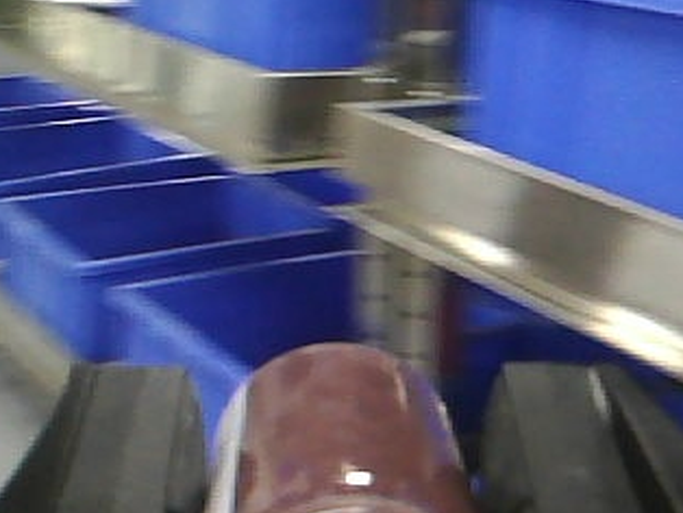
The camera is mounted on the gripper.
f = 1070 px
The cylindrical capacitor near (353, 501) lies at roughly 0.1 metres from the camera.
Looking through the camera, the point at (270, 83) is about 1.0 metres away.
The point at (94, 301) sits 1.4 metres from the camera.
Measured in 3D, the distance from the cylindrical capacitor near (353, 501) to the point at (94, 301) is 1.3 metres.
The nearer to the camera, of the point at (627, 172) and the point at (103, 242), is the point at (627, 172).
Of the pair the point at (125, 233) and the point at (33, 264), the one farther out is the point at (125, 233).
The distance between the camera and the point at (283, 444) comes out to 0.1 metres.
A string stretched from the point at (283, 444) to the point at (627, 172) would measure 0.7 metres.
